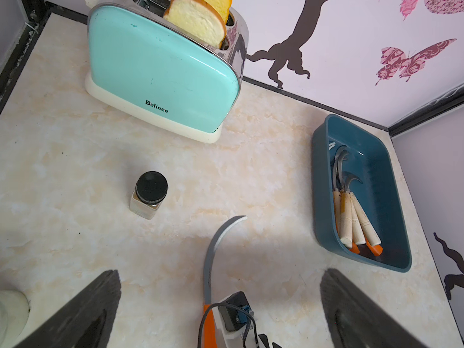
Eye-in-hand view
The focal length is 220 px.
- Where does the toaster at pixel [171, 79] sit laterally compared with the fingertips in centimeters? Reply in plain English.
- Just about 7.2 centimetres to the left.
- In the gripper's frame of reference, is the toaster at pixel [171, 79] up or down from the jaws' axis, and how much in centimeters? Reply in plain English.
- Moving 4.1 centimetres up aligns it.
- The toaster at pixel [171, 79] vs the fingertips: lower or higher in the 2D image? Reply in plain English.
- The toaster at pixel [171, 79] is higher in the 2D image.
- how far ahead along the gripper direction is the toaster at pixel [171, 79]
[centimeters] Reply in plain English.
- About 29.3 centimetres.
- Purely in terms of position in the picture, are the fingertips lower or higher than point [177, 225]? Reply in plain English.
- In the picture, the fingertips appear lower than point [177, 225].
